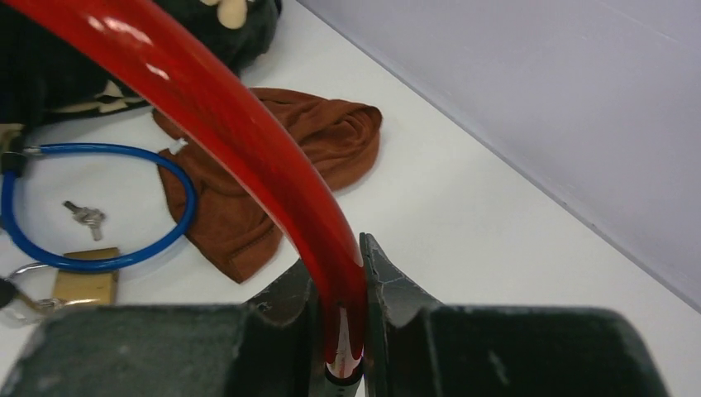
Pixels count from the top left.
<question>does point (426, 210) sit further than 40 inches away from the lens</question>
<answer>No.</answer>
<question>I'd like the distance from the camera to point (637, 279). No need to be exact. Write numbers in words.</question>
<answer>Nineteen inches.</answer>
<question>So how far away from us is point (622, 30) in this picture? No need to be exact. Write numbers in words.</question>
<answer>Sixteen inches.</answer>
